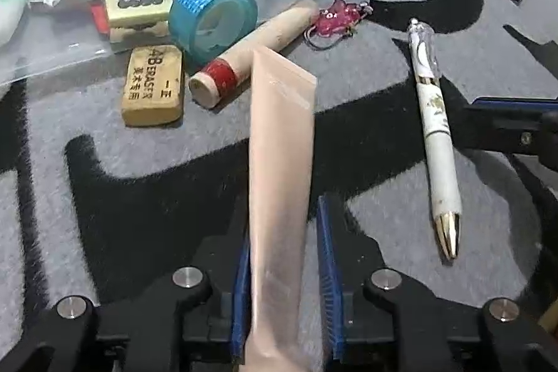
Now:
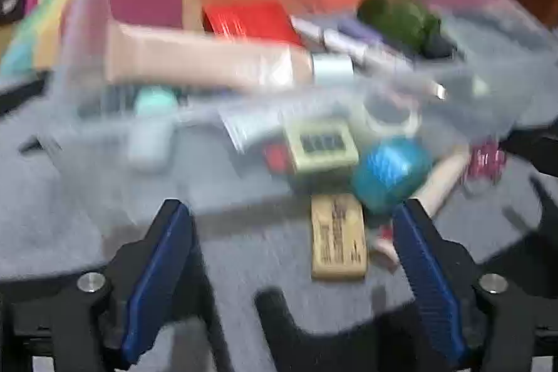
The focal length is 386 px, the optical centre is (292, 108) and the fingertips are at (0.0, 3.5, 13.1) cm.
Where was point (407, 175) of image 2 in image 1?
out of view
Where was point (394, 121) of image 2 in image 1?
out of view
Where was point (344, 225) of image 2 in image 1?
[158, 68]
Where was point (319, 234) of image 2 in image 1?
[131, 77]
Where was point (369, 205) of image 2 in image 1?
[186, 46]
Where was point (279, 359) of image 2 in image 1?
[80, 205]
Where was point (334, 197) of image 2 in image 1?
[153, 48]
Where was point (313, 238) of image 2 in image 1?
[126, 82]
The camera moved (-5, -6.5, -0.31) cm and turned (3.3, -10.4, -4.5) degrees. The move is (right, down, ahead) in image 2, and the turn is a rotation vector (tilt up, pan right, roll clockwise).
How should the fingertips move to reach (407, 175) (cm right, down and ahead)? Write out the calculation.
In image 1: out of view, so can't triangulate
Depth by eye ≈ 16.3 cm
Right of the camera ≈ 5.1 cm
Down from the camera ≈ 2.9 cm
From the fingertips = (right, down, depth) - fingertips = (5.1, 2.9, 16.3) - (0.0, 3.5, 13.1) = (5.1, -0.6, 3.2) cm
Would the fingertips close on that exact spot? no
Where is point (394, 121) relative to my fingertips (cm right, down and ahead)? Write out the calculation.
In image 1: out of view, so can't triangulate
Depth by eye ≈ 16.9 cm
Right of the camera = (x - centre x) · depth / focal length = (394 - 292) · 16.9 / 386 = 4.5 cm
Down from the camera = (y - centre y) · depth / focal length = (121 - 108) · 16.9 / 386 = 0.6 cm
From the fingertips = (right, down, depth) - fingertips = (4.5, 0.6, 16.9) - (0.0, 3.5, 13.1) = (4.5, -2.9, 3.8) cm
Would the fingertips close on that exact spot? no
